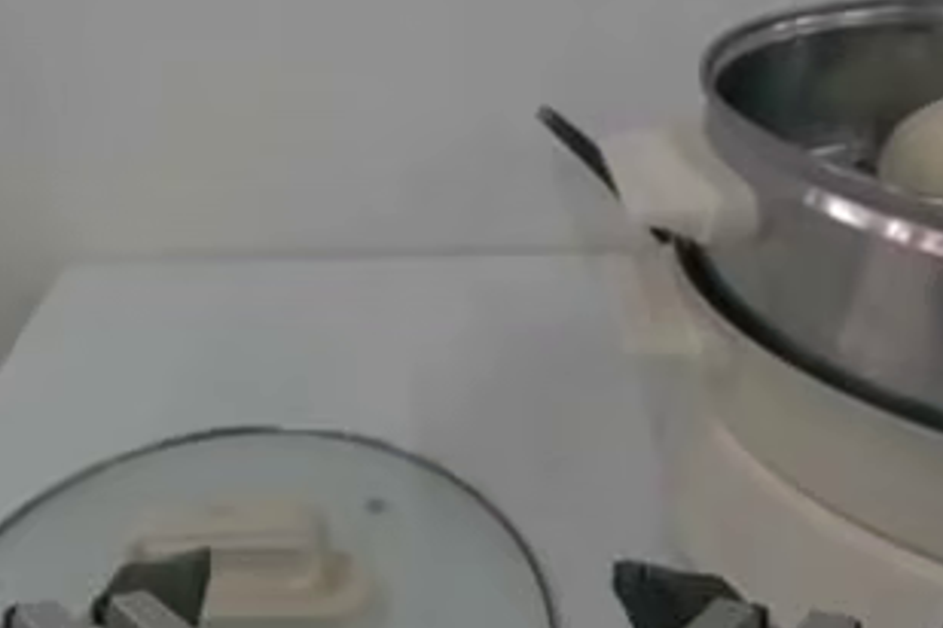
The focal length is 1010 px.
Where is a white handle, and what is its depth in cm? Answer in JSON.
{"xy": [685, 193], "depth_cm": 38.1}
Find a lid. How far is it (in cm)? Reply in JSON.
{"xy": [340, 580], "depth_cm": 43.5}
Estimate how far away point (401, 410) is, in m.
0.59
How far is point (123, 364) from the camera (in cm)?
63.8
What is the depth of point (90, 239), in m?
0.75
